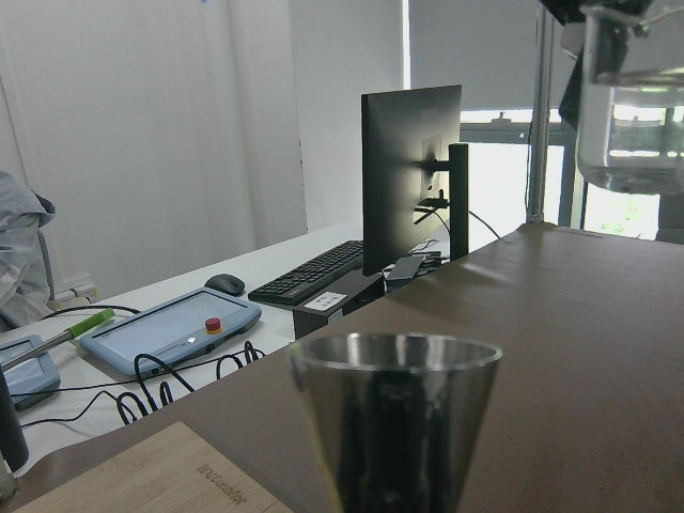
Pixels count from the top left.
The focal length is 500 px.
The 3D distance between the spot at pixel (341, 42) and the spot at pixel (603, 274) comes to 1.89 m.
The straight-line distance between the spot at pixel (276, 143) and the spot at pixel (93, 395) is 1.77 m.
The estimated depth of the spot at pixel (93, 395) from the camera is 0.82 m.
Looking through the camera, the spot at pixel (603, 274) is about 0.93 m away.
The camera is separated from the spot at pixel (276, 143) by 2.40 m.
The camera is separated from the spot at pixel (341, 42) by 2.40 m.
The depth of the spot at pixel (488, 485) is 0.46 m.
